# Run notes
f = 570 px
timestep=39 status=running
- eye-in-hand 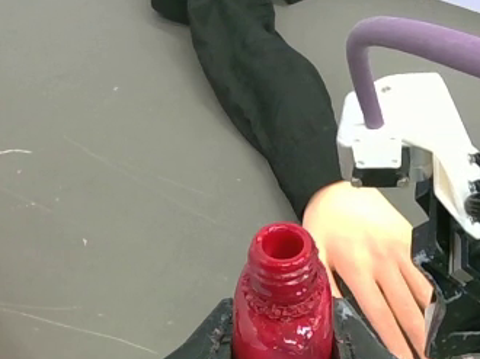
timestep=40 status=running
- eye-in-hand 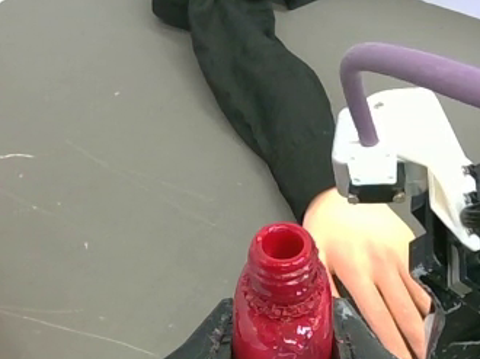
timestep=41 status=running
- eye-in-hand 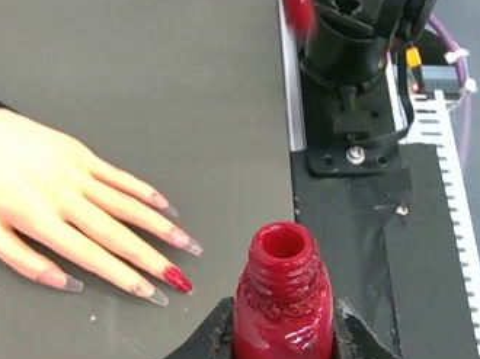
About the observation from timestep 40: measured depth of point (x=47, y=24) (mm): 688
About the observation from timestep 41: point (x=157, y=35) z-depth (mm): 470
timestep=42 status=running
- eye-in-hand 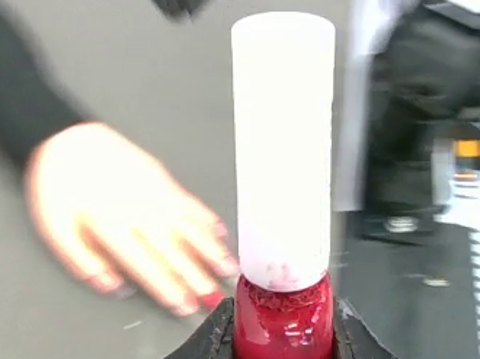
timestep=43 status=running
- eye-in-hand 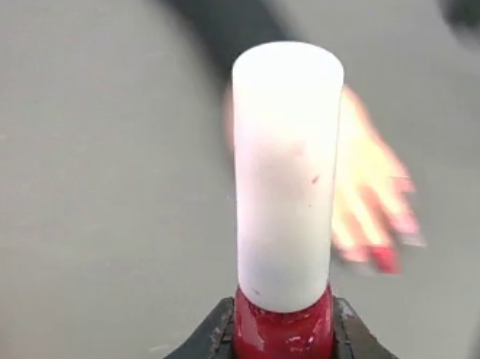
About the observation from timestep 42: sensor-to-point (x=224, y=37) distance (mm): 548
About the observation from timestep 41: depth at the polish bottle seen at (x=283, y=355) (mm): 100
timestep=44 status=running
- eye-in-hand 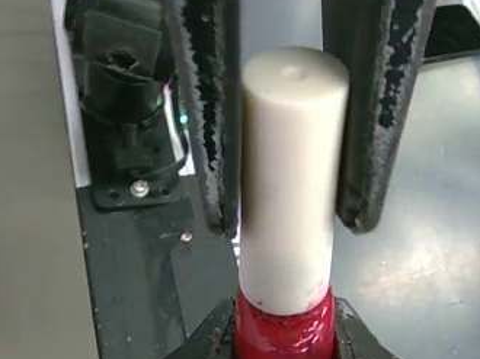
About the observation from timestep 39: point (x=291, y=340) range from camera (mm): 99
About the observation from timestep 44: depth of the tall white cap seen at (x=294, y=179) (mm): 80
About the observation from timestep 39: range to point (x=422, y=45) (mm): 128
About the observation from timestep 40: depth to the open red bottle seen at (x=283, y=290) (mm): 96
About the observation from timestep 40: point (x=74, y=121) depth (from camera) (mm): 575
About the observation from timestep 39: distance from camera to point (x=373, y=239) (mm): 411
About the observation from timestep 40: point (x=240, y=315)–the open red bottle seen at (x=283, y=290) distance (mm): 13
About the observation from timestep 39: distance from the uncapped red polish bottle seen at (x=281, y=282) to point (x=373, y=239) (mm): 329
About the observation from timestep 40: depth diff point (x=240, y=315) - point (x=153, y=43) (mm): -550
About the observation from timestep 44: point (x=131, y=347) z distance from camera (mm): 391
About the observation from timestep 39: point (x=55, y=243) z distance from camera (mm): 472
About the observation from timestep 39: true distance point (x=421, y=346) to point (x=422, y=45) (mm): 299
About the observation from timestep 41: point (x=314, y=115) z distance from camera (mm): 429
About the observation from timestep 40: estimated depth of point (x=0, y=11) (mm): 711
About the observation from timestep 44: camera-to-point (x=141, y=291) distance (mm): 414
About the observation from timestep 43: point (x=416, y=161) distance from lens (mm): 418
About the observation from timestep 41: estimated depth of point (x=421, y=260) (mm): 385
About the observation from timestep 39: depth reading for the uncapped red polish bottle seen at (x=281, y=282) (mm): 95
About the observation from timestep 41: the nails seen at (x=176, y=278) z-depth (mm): 362
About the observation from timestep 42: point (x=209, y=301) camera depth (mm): 379
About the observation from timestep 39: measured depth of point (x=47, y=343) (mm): 412
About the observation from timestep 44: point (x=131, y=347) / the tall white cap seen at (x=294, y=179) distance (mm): 342
